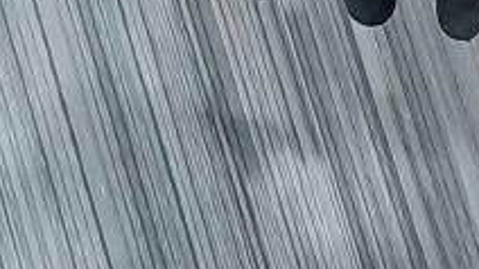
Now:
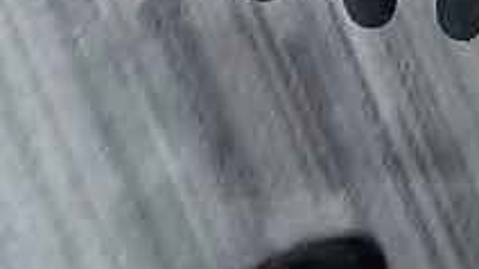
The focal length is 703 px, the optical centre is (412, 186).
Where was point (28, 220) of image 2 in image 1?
[10, 142]
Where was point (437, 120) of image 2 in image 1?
[428, 115]
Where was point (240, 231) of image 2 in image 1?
[223, 183]
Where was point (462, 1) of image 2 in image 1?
on the gripper
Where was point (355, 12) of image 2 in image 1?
on the gripper
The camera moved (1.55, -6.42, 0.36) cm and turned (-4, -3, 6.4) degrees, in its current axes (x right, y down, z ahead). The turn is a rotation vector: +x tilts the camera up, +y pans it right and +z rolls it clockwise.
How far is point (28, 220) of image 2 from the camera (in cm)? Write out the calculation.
In image 1: (10, 142)
Lens distortion: small
Without the rotation = (10, 142) rotated by (4, 3, -6.4) degrees = (51, 137)
Parallax in y = 137 − 220 = -83 px
Pixels from centre = 137 − 186 = -49 px
Depth = (focal length × move down − pixels from centre × move ahead) ÷ parallax = (703 × (-6.42) − (-49) × 0.36) ÷ (-83) = (-4513.26 − (-17.64)) ÷ (-83) = -4495.62 ÷ (-83) = 54.2 cm
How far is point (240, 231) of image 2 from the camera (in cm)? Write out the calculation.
In image 1: (223, 183)
Lens distortion: small
Without the rotation = (223, 183) rotated by (4, 3, -6.4) degrees = (260, 153)
Parallax in y = 153 − 231 = -78 px
Pixels from centre = 153 − 186 = -33 px
Depth = (focal length × move down − pixels from centre × move ahead) ÷ parallax = (703 × (-6.42) − (-33) × 0.36) ÷ (-78) = (-4513.26 − (-11.88)) ÷ (-78) = -4501.38 ÷ (-78) = 57.7 cm
